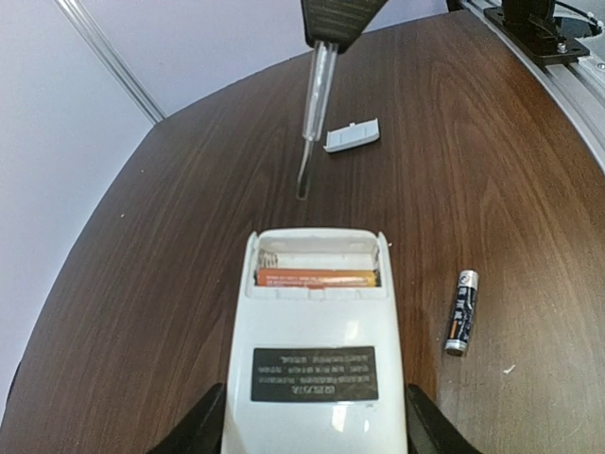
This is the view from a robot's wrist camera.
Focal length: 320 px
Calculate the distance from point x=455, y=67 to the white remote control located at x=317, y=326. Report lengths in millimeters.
About 316 millimeters.

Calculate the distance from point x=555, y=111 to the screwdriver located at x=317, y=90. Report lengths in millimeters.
About 220 millimeters.

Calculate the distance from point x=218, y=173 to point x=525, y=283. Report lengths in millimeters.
About 314 millimeters.

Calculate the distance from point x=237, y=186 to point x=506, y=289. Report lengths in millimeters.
About 252 millimeters.

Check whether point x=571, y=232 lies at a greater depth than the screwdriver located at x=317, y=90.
yes

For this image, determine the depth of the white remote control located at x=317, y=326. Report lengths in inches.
Depth: 4 inches.

